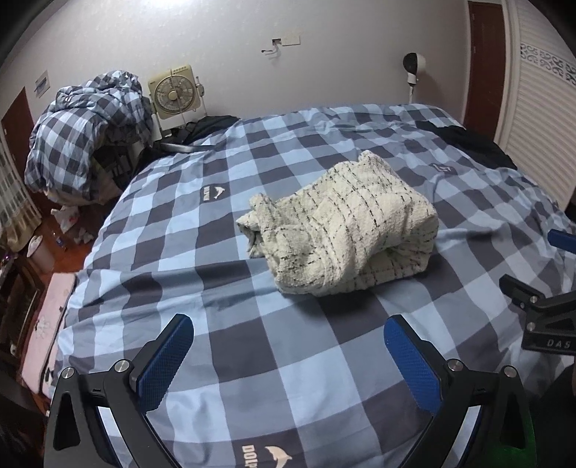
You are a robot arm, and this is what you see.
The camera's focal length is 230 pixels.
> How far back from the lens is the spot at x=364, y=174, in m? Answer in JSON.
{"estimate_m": 0.288}
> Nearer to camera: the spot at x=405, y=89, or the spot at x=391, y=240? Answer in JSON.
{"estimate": "spot at x=391, y=240"}
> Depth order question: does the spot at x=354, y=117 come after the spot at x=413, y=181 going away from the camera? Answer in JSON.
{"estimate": true}
